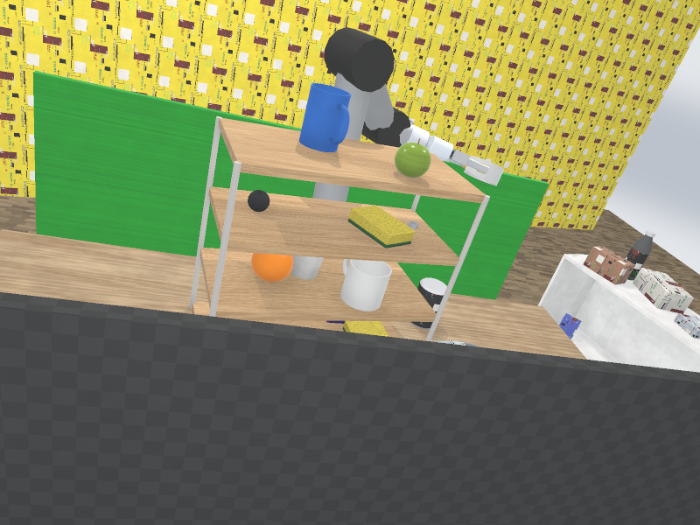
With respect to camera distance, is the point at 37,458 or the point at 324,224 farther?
the point at 324,224

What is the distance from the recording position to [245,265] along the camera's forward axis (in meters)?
1.042

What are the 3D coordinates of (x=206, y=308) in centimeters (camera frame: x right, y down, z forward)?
(-30.5, 9.8, 111.1)

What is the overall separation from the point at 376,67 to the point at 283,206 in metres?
0.332

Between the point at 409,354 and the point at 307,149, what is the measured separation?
49.5 cm

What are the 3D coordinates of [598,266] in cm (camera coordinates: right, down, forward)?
(85.6, 1.4, 179.8)

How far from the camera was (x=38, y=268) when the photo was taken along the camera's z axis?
43.55 inches

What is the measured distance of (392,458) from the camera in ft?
1.992

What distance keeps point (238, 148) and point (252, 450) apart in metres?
0.463

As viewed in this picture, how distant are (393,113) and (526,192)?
612mm

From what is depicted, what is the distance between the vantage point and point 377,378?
1.772 feet

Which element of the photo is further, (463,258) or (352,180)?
(463,258)

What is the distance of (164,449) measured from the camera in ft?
1.778

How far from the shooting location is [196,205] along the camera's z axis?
150.5 cm

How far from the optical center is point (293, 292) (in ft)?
3.282

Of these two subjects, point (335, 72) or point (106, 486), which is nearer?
point (106, 486)

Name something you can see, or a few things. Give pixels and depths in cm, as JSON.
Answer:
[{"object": "sponge", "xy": [381, 227], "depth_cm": 96.6}, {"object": "ball", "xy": [258, 200], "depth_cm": 92.8}, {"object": "mug", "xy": [325, 118], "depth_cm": 88.9}]

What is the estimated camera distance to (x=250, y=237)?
2.818 feet
